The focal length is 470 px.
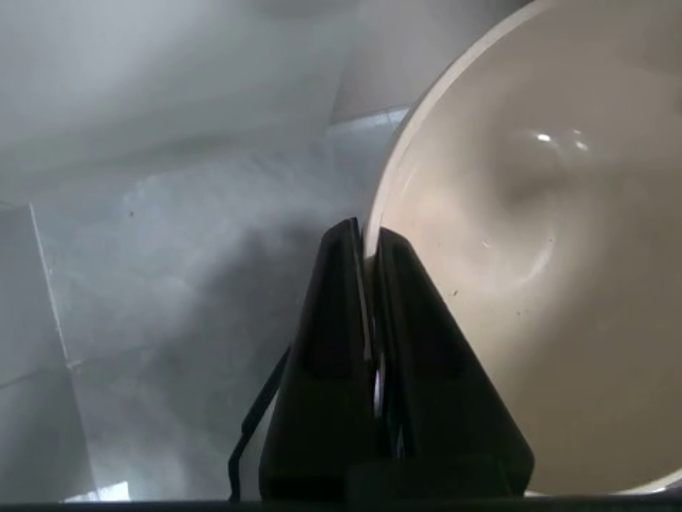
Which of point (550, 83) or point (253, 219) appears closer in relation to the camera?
point (550, 83)

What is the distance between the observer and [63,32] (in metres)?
0.253

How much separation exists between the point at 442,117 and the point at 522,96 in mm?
30

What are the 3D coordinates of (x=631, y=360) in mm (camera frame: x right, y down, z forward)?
(106, 38, 168)

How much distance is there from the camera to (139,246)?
2.132 ft

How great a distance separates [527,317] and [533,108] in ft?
0.245

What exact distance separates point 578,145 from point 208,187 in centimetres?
56.6

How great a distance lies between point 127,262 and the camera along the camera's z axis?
0.650m

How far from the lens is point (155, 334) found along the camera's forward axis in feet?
2.193

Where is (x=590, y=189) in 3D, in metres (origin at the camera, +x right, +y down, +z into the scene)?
(0.091, -0.024, 0.169)

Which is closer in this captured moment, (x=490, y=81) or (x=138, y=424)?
(x=490, y=81)

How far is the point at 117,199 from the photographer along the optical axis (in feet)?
2.094

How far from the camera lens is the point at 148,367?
2.210ft

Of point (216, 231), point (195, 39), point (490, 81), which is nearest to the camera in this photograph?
point (490, 81)

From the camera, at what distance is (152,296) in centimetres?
66.2

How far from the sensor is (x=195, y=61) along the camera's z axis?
331 mm

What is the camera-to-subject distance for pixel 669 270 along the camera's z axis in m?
0.168

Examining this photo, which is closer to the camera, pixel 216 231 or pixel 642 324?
pixel 642 324

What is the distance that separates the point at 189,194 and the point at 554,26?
1.936 ft

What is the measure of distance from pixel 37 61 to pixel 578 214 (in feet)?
1.008

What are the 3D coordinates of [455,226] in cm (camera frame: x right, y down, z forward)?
(4.0, -1.0, 16.2)

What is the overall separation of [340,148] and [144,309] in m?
0.369

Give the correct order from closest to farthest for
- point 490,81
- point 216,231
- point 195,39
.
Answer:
point 490,81 < point 195,39 < point 216,231
